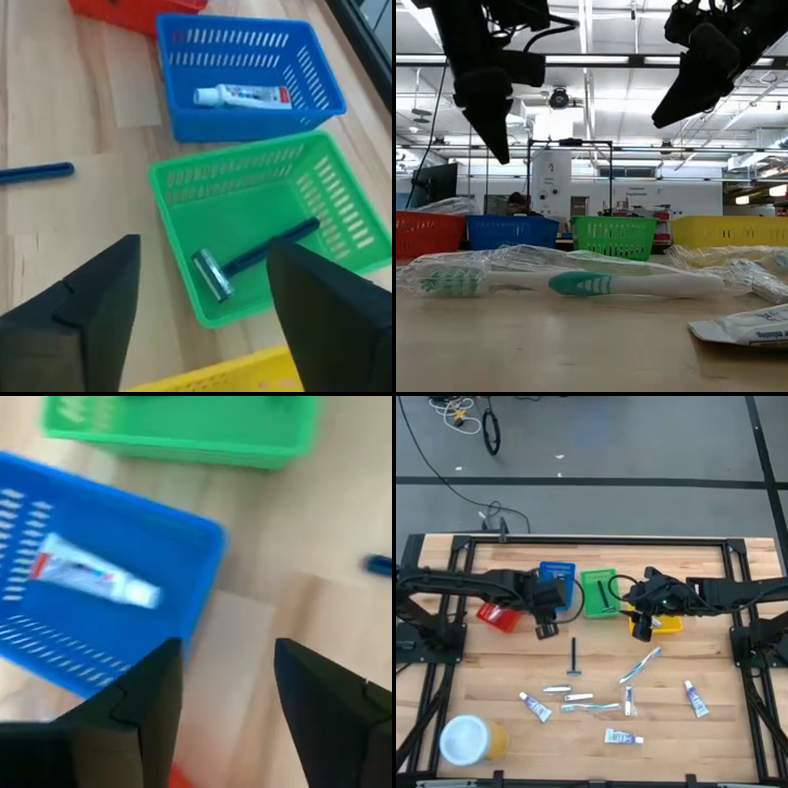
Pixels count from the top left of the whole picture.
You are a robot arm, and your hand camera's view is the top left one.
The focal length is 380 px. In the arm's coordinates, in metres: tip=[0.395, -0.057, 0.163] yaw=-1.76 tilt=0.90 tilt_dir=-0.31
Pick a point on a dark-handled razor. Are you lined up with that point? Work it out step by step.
Dark-handled razor: pixel (255, 259)
Going straight down, the gripper lands at: (152, 338)
Gap right in the image ≈ 0.077 m
Gap up in the image ≈ 0.057 m
Image right, in the arm's axes = (cos(yaw), sin(yaw)) = (cos(-1.76), sin(-1.76)) = (-0.188, -0.982)
Image up, in the arm's axes = (-sin(yaw), cos(yaw)) = (0.982, -0.188)
Move = gap right × image right + gap up × image up = 0.077 × (-0.188, -0.982) + 0.057 × (0.982, -0.188) = (0.041, -0.086) m
Target = tip + move = (0.395, -0.057) + (0.041, -0.086) = (0.436, -0.143) m
Length of the move = √(0.041² + (-0.086)²) = 0.095 m
Lined up (within 0.02 m)? 0.095 ≥ 0.02, so no
